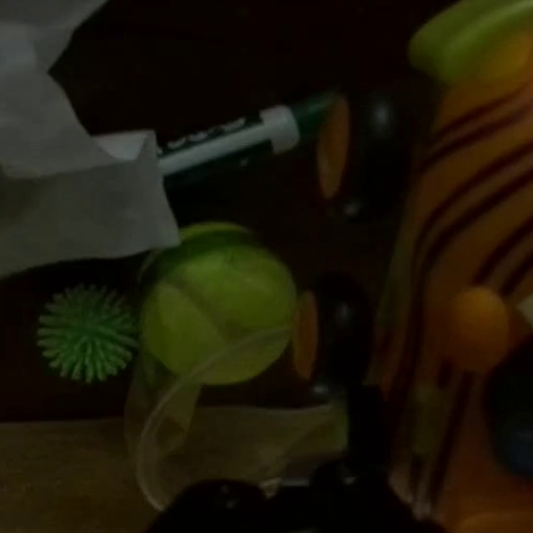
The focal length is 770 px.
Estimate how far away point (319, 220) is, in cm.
34.3
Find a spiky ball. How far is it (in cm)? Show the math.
Location: (86, 324)
Edges: (66, 289), (109, 376)
Apparent size = √((109 − 66)² + (376 − 289)²) = 97 px
Actual size ≈ 3.7 cm
Distance = focal length × actual size ÷ apparent size = 770 × 3.7 ÷ 97 = 29.4 cm
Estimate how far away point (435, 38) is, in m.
0.149
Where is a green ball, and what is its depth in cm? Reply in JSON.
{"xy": [217, 284], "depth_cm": 27.4}
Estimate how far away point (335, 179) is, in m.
0.151
